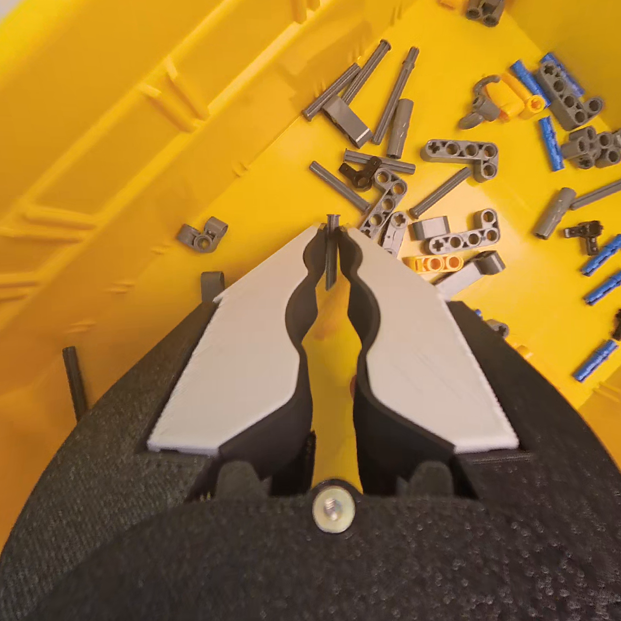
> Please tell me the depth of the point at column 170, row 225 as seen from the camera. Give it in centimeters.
14.9 centimeters, roughly.
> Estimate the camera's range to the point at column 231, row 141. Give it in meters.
Its depth is about 0.128 meters.
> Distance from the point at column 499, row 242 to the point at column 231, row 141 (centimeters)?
Roughly 11.9 centimeters.
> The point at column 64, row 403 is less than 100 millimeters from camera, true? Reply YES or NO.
NO.
